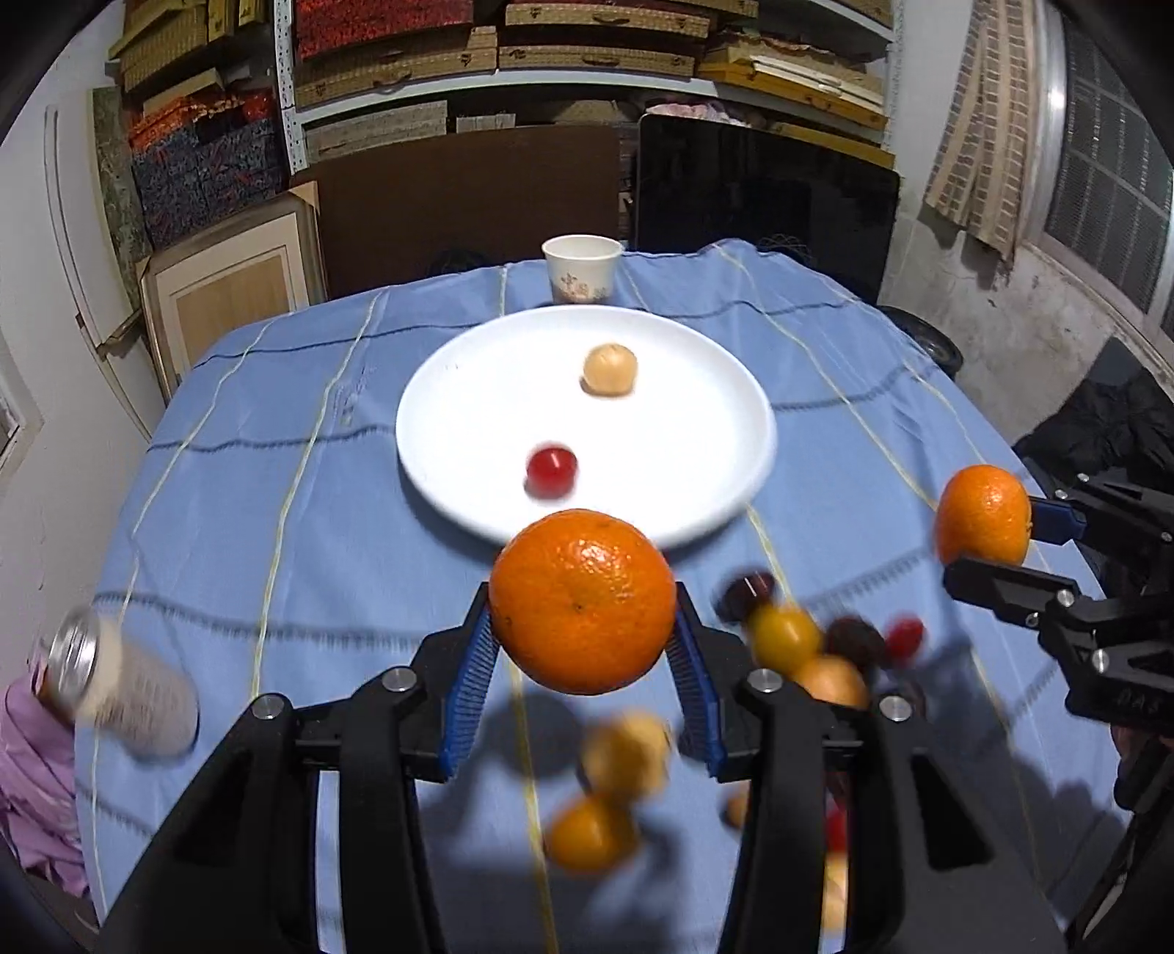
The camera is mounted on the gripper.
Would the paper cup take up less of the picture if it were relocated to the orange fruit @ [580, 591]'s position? No.
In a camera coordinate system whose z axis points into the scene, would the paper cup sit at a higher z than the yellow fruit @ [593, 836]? Yes.
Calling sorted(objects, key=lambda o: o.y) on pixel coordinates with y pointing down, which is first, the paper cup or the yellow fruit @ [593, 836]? The paper cup.
